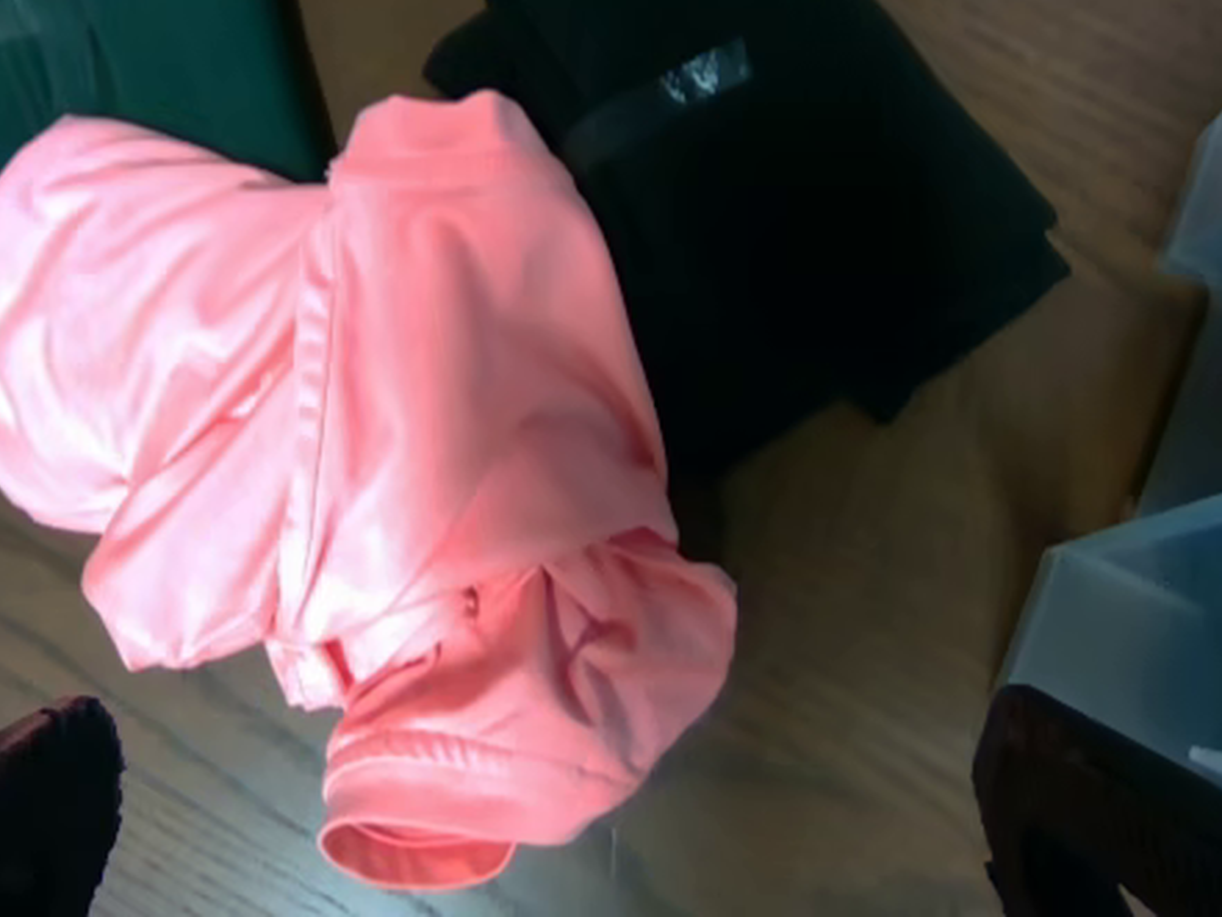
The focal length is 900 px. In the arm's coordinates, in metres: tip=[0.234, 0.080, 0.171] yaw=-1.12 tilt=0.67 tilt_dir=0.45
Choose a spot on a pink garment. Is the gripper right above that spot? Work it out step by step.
Pink garment: at (353, 447)
Going straight down, the gripper lands at: (520, 667)
Gap right in the image ≈ -0.042 m
Gap up in the image ≈ 0.053 m
Image right, in the arm's axes = (cos(yaw), sin(yaw)) = (cos(-1.12), sin(-1.12)) = (0.436, -0.900)
Image up, in the arm's axes = (-sin(yaw), cos(yaw)) = (0.900, 0.436)
Move = gap right × image right + gap up × image up = -0.042 × (0.436, -0.900) + 0.053 × (0.900, 0.436) = (0.029, 0.061) m
Goal = tip + move = (0.234, 0.080) + (0.029, 0.061) = (0.263, 0.141) m
Length of the move = √(0.029² + 0.061²) = 0.068 m
Lined up (within 0.02 m)? 0.068 ≥ 0.02, so no
